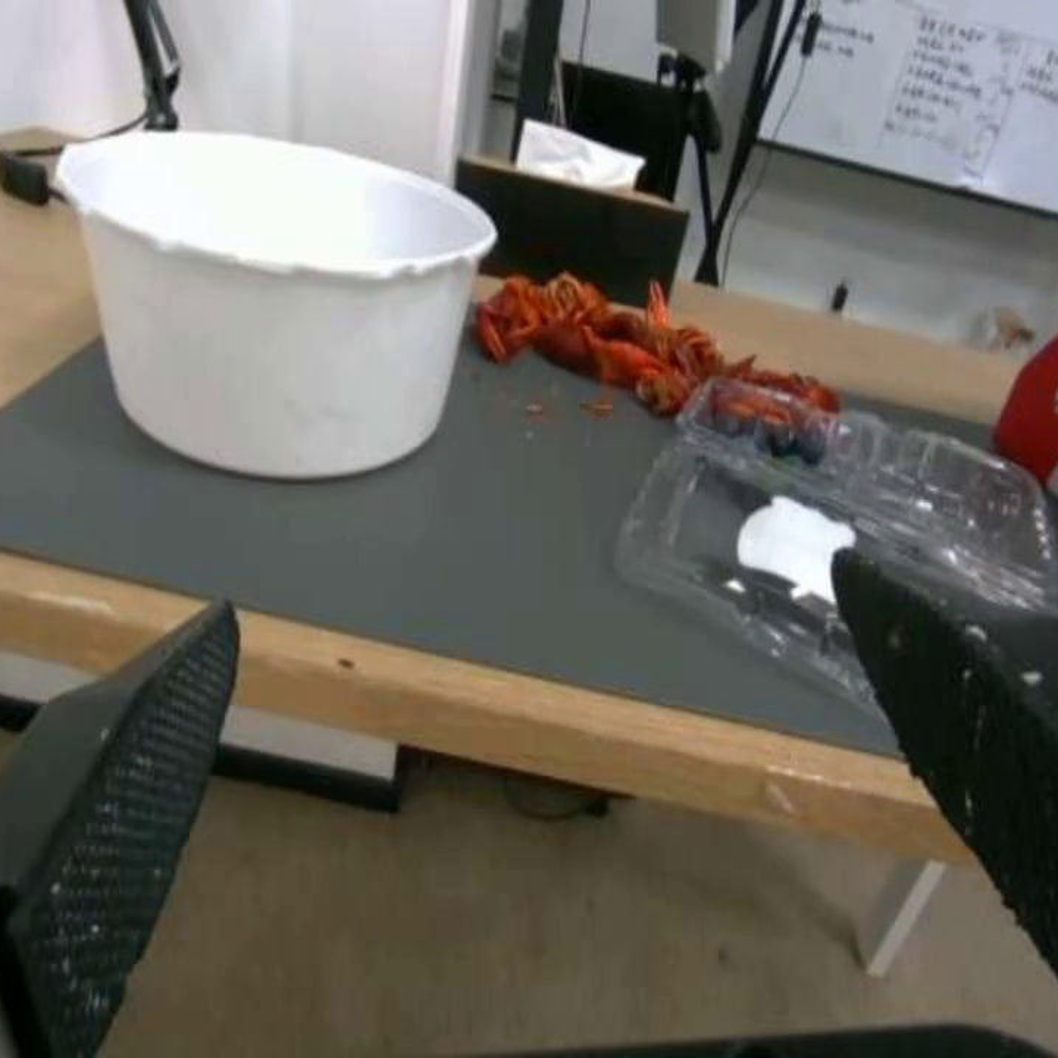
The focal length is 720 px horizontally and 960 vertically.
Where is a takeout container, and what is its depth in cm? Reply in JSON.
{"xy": [282, 284], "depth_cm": 30.1}
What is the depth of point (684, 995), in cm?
107.8
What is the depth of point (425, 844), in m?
1.184
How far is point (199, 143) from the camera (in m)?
0.446
